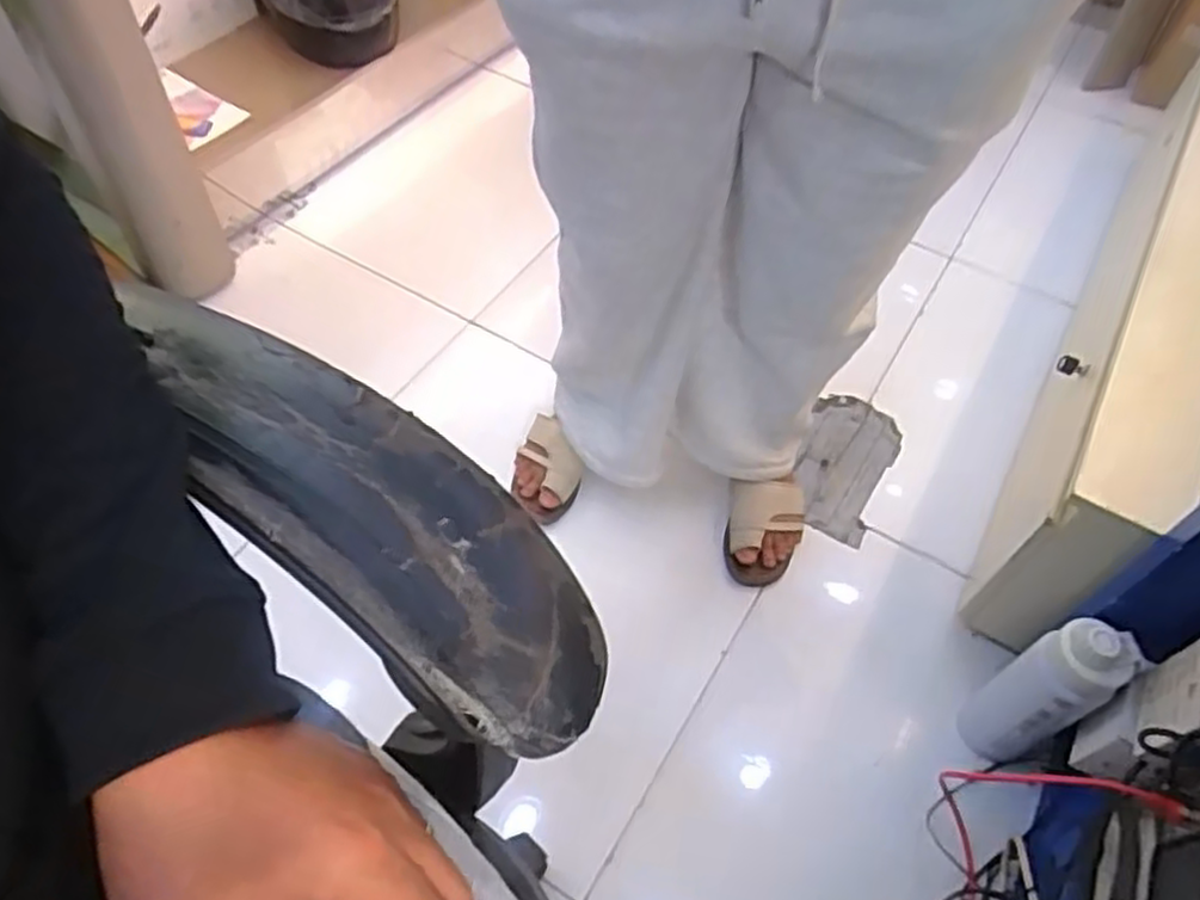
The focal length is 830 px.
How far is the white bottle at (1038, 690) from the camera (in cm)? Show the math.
Edge pixels: (962, 741), (1130, 634)
Actual size ≈ 21.1 cm
Size in pixels = √((1130 - 962)² + (741 - 634)²) = 199 px
Distance from the camera = focal length × actual size / size in pixels = 830 × 21.1 / 199 = 88.0 cm
